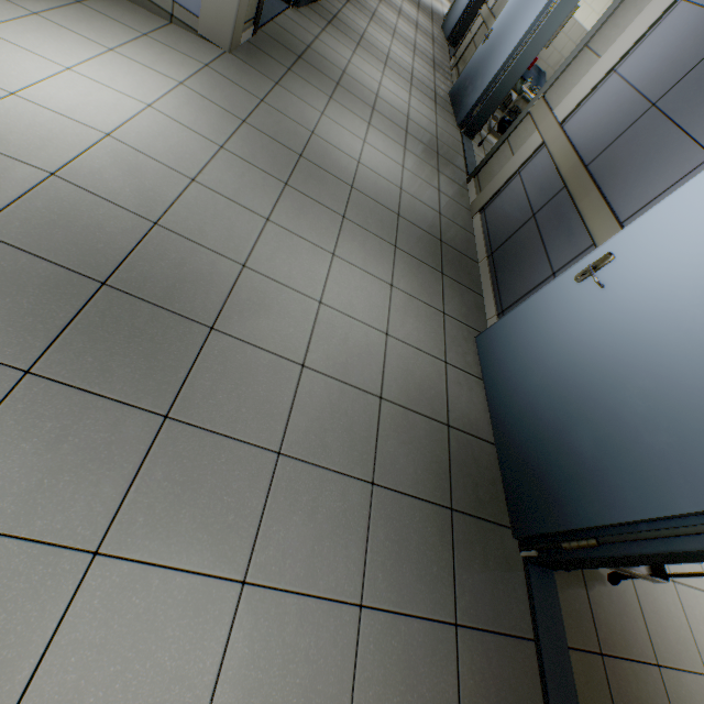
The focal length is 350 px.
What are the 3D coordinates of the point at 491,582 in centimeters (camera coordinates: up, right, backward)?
(-118, 71, -180)

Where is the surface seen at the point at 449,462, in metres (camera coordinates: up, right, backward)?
(-0.65, 0.57, -2.07)

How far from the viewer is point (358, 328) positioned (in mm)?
2270

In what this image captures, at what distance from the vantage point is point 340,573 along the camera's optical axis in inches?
58.1

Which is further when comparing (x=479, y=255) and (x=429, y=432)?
(x=479, y=255)

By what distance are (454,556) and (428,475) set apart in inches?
15.6

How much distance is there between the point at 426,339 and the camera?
2553 mm

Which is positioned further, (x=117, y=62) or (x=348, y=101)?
(x=348, y=101)

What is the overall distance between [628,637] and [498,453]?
1.23 m

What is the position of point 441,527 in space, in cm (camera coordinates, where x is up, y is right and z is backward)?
(-91, 46, -182)

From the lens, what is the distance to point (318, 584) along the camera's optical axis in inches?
55.7

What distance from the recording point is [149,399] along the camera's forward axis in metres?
1.46

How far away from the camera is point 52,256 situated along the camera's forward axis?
5.14 ft

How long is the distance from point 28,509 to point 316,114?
150 inches

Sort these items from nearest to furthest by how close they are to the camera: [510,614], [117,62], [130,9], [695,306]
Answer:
[695,306] < [510,614] < [117,62] < [130,9]

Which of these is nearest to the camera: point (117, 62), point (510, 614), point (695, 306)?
point (695, 306)

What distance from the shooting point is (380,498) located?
1735 mm

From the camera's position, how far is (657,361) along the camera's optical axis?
1.62 m

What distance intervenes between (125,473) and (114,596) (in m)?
0.38

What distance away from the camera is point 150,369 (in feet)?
5.00

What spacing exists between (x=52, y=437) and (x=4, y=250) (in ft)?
2.85

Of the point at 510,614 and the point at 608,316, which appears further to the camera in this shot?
the point at 608,316

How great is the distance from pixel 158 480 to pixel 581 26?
10.5 meters
